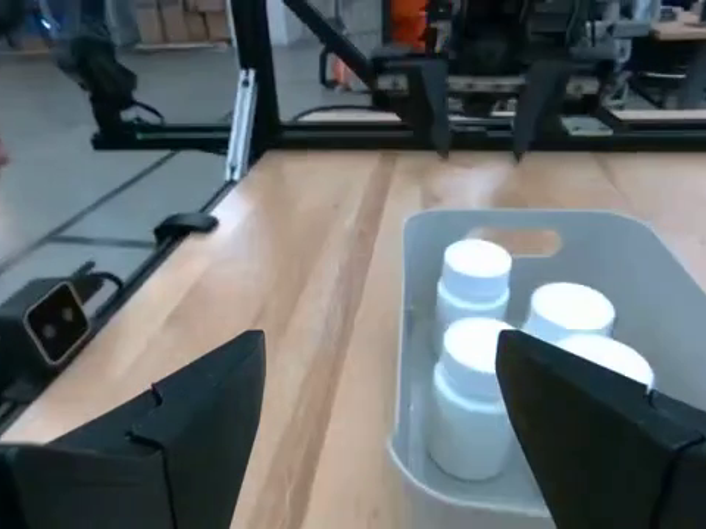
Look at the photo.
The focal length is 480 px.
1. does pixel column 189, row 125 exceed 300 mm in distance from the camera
yes
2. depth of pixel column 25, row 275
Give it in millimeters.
1916
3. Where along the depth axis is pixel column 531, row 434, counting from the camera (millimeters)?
91
